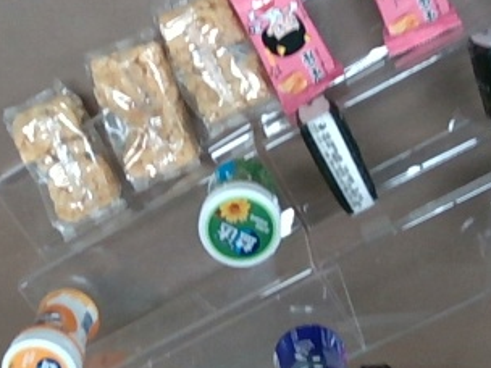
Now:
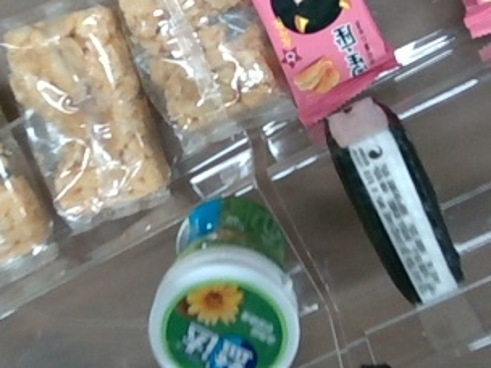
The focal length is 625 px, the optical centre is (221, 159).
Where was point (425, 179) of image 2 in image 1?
[352, 140]
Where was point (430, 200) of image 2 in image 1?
[355, 152]
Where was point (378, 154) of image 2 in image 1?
[324, 126]
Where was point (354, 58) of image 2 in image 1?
[315, 71]
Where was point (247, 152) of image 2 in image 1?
[249, 134]
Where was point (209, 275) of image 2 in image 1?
[231, 194]
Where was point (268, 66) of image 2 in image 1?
[262, 79]
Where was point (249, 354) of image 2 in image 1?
[255, 239]
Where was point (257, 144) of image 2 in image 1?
[256, 129]
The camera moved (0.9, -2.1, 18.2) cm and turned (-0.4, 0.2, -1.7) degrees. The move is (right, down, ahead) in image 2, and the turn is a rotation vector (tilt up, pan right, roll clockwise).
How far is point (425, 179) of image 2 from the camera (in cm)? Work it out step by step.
Match in image 1: (352, 140)
Lens distortion: small
Corrected for the turn = (352, 140) rotated by (0.4, -0.2, 1.7) degrees = (350, 140)
Parallax in x = 350 - 425 = -75 px
Pixels from centre = 350 - 221 = 129 px
Depth = (focal length × move right - pixels from centre × move ahead) / parallax = (625 × 0.9 - 129 × 18.2) / (-75) = (562.5 - 2347.8) / (-75) = -1785.3 / (-75) = 23.8 cm
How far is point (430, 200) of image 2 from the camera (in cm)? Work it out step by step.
Match in image 1: (355, 152)
Lens distortion: small
Corrected for the turn = (355, 152) rotated by (0.4, -0.2, 1.7) degrees = (353, 152)
Parallax in x = 353 - 430 = -77 px
Pixels from centre = 353 - 221 = 132 px
Depth = (focal length × move right - pixels from centre × move ahead) / parallax = (625 × 0.9 - 132 × 18.2) / (-77) = (562.5 - 2402.4) / (-77) = -1839.9 / (-77) = 23.9 cm
